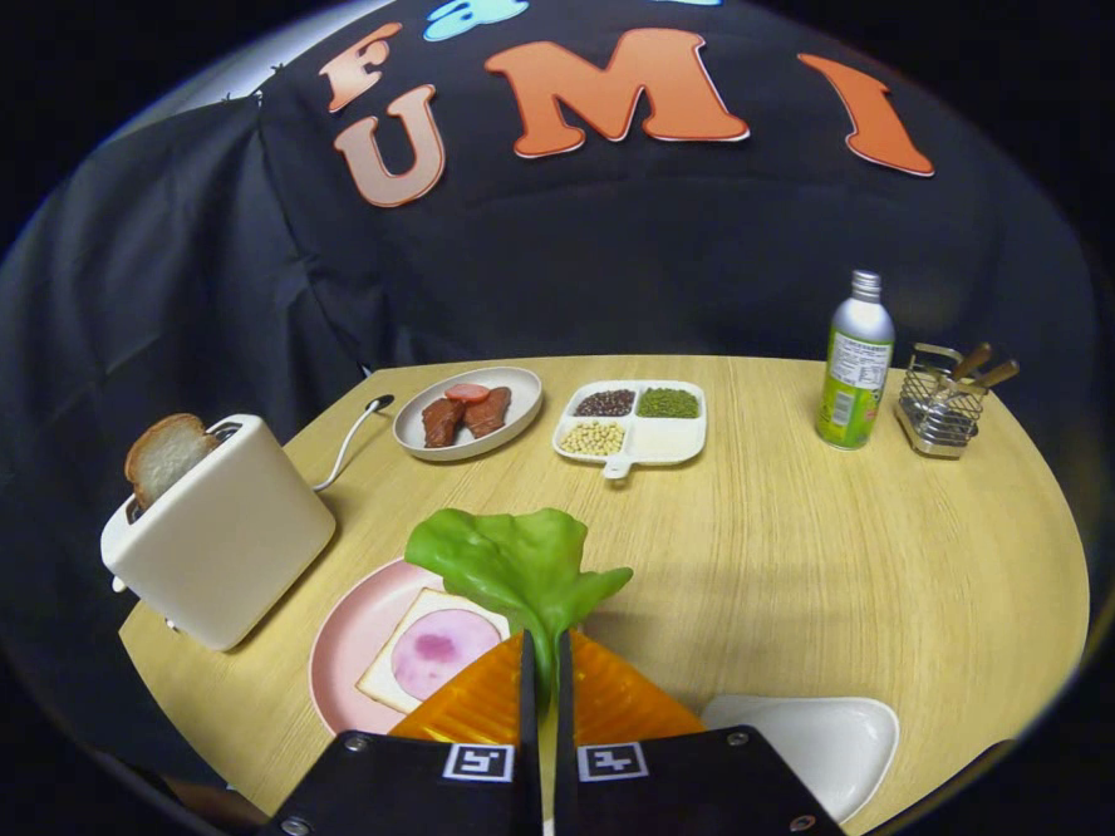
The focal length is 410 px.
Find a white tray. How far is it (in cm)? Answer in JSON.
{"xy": [663, 441], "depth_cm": 38.8}
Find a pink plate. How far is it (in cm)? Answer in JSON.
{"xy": [367, 613], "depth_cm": 27.7}
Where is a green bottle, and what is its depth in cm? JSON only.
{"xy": [864, 328], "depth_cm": 24.3}
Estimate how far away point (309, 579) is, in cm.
34.8
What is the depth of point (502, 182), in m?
0.53
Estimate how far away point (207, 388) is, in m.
0.74
